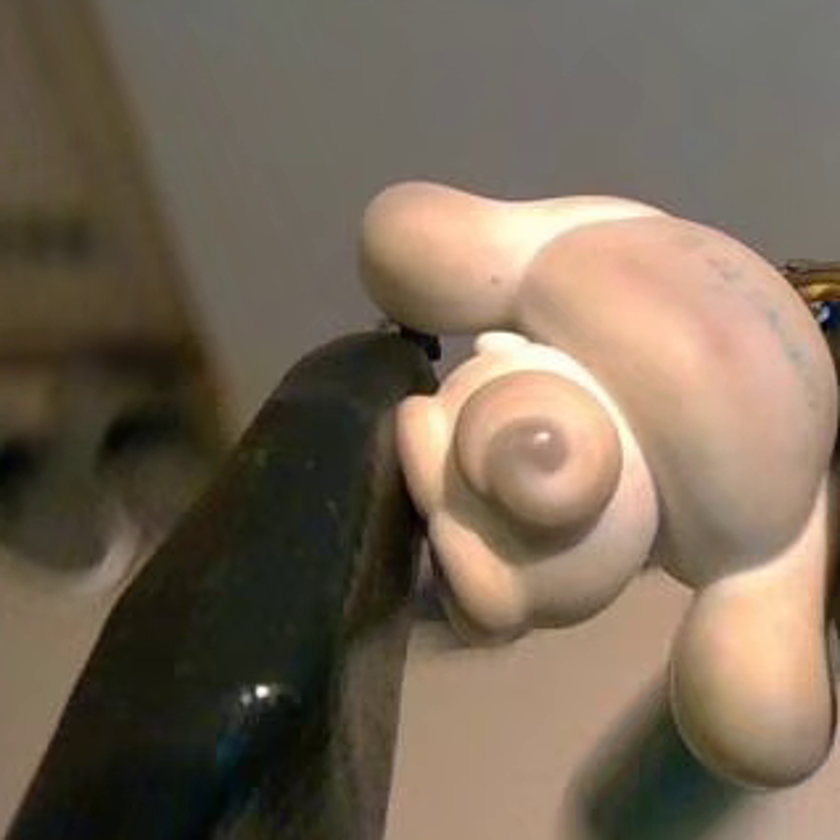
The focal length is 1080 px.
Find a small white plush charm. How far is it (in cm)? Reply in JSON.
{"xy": [637, 416], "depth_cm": 7.9}
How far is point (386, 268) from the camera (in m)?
0.09
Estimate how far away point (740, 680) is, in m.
0.08
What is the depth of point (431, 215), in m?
0.09
